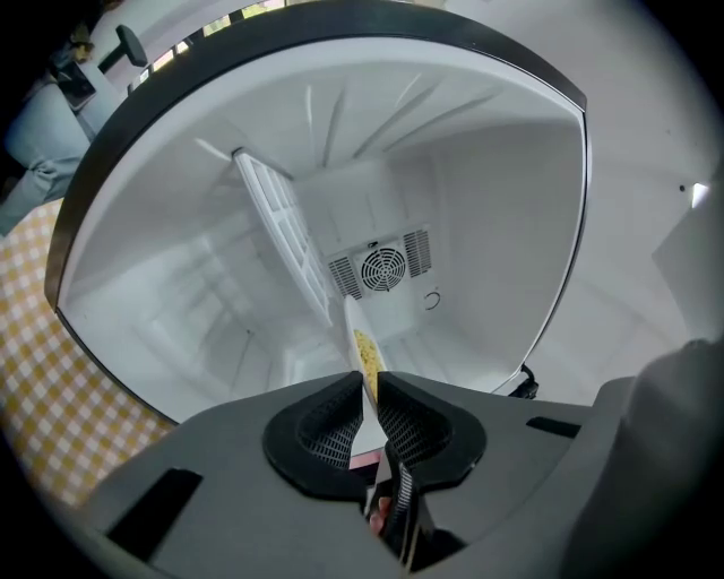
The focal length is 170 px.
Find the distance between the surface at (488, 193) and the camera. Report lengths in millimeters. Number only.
172
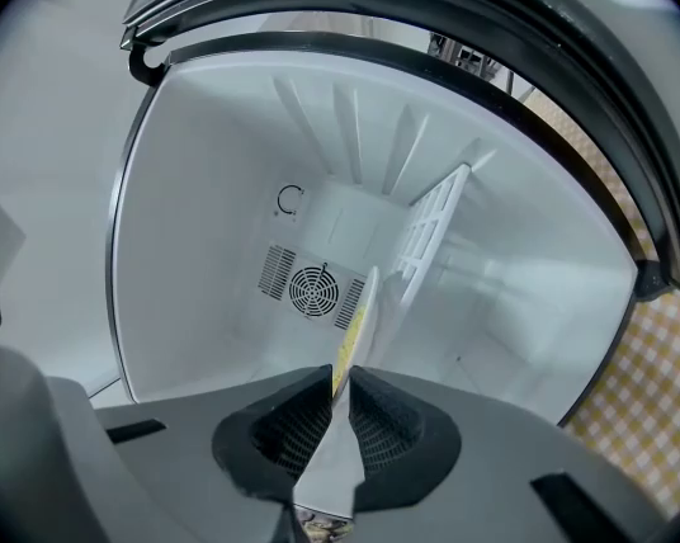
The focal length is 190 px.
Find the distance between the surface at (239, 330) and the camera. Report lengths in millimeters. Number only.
343
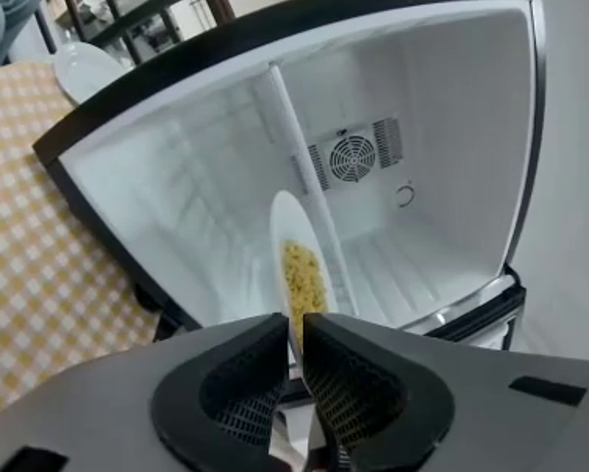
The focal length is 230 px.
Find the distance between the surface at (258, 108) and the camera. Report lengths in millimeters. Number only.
311
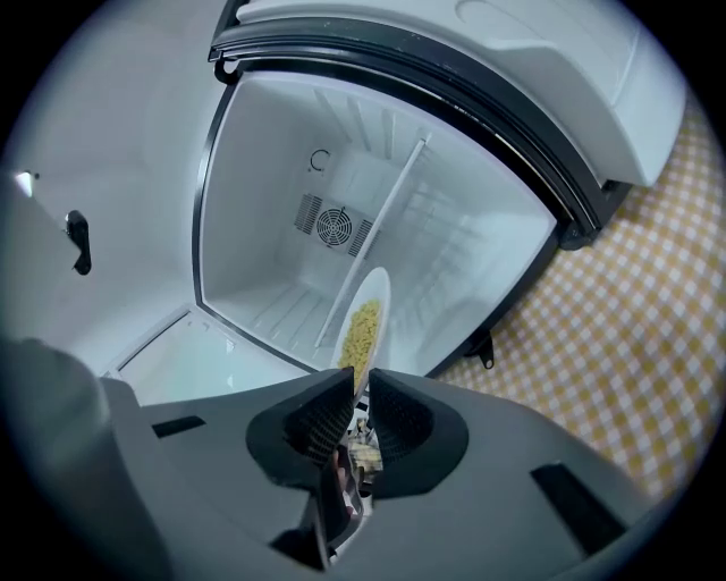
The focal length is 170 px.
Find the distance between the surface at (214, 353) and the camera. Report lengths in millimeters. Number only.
1313
